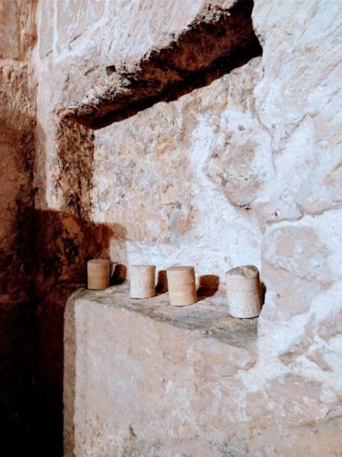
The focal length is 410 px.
<question>farther from camera: the stone ledge at pixel 180,317 than point 9,354? Return a boolean.</question>
<answer>false</answer>
<question>What's the distance to the cylindrical clay vessel at pixel 243,291 from the camera position?</question>
<answer>roughly 76.3 cm</answer>
<question>What's the depth of point 101,16 in this frame?</question>
<answer>roughly 100.8 cm</answer>
<question>quick check: point 67,30 or point 185,392 closer to cam?</question>
<answer>point 185,392</answer>
<question>What's the spatial distance between point 185,392 and the cylindrical clay vessel at pixel 243,291?</question>
<answer>roughly 22.1 cm</answer>
